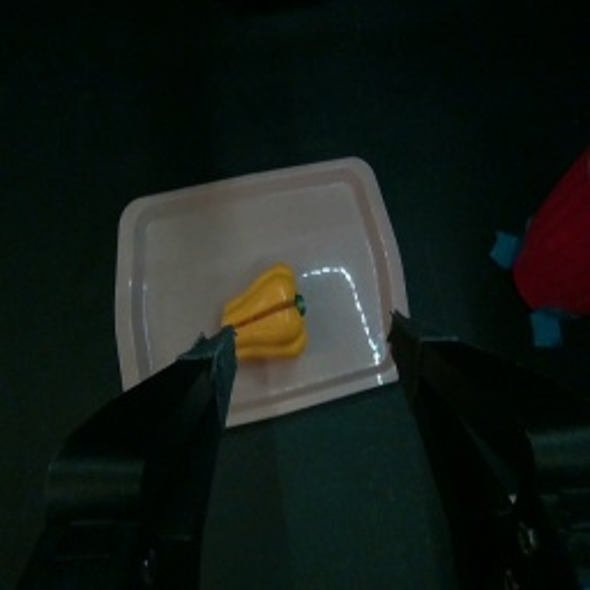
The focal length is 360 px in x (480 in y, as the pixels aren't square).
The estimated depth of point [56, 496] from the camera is seven centimetres.
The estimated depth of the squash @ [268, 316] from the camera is twenty-five centimetres.
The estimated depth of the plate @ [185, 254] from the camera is twenty-nine centimetres.
